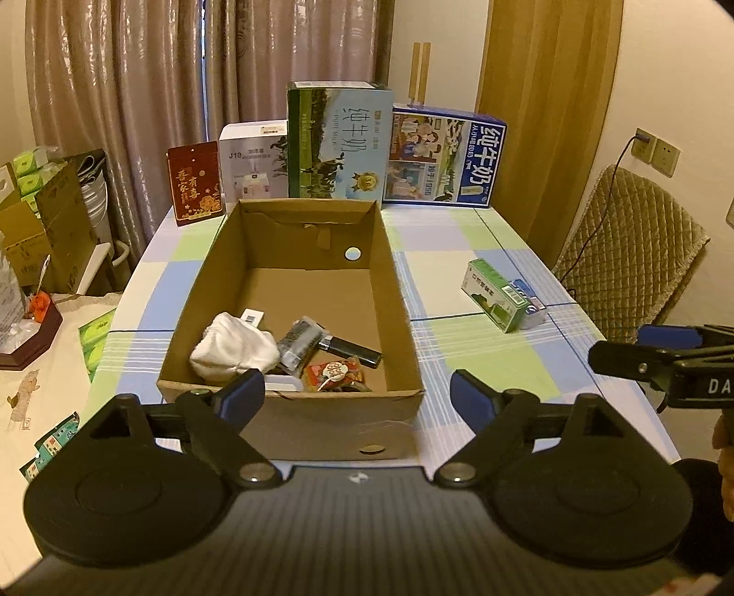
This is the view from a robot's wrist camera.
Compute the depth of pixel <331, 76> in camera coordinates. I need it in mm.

About 1336 millimeters

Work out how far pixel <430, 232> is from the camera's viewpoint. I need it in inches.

About 27.2 inches

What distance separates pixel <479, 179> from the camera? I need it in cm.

About 75.5 centimeters

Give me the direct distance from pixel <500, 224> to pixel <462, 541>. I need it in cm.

About 80.6 centimeters

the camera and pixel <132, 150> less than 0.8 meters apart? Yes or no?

No

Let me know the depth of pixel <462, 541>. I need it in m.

About 0.042 meters

